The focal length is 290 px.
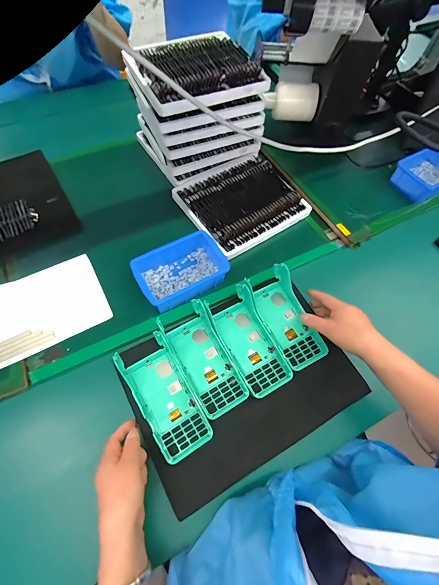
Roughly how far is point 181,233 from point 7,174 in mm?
387

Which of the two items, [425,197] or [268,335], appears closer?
[268,335]

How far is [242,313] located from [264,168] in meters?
0.338

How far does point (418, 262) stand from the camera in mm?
751

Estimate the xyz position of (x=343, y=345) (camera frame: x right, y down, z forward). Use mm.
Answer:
(183, 78, 421)

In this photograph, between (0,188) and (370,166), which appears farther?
(370,166)

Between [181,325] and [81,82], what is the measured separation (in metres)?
0.846

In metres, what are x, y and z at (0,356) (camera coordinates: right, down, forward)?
(-0.341, 0.099, 0.447)

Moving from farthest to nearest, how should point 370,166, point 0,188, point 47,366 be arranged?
point 370,166 → point 0,188 → point 47,366

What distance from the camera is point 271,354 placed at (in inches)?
18.70

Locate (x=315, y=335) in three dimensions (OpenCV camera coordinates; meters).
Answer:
(0.164, 0.073, 0.489)

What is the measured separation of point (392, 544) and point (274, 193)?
56.1 centimetres

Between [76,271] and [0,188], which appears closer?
[76,271]

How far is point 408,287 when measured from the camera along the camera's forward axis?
0.796 m

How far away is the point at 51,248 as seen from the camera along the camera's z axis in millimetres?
547

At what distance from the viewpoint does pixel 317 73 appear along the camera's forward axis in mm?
682

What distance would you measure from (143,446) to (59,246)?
397mm

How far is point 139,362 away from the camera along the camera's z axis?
17.97 inches

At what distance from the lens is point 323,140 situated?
0.697 m

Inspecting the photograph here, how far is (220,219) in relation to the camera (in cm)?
56.8

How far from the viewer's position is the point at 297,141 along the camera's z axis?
727 millimetres

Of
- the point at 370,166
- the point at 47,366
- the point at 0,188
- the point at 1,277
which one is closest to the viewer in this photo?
the point at 47,366

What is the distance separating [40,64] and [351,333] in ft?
3.382
